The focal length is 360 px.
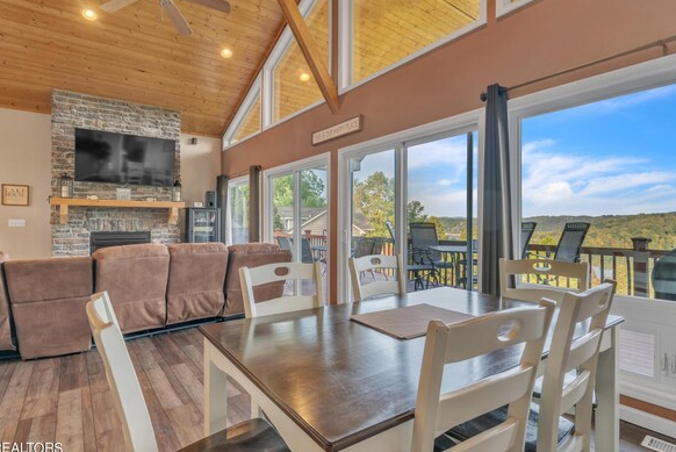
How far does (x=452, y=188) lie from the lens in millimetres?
3262

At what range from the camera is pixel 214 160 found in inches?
313

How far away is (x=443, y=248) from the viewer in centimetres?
337

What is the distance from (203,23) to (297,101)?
5.71 ft

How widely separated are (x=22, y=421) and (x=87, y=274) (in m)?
1.16

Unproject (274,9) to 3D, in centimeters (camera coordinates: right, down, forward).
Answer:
(-96, -326, 533)

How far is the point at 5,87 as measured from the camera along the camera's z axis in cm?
550

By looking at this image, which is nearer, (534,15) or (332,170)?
(534,15)

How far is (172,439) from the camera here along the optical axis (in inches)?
76.6

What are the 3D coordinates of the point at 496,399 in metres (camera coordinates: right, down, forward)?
(0.39, 0.42, 0.89)

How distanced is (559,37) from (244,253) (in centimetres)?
318

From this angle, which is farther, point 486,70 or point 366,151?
point 366,151

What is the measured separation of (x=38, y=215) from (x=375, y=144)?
5.99m

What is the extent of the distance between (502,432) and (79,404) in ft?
8.33

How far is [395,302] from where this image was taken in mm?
1816

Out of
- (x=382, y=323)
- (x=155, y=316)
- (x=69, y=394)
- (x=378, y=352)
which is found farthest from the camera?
(x=155, y=316)

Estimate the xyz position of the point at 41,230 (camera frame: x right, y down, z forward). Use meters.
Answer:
(-5.12, 0.08, 6.04)

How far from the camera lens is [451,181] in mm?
3275

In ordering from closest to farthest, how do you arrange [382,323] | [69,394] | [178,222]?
1. [382,323]
2. [69,394]
3. [178,222]

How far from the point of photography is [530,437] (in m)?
1.22

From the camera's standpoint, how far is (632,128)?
229 centimetres

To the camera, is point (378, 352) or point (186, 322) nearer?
point (378, 352)

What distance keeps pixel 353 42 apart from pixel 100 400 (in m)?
4.34
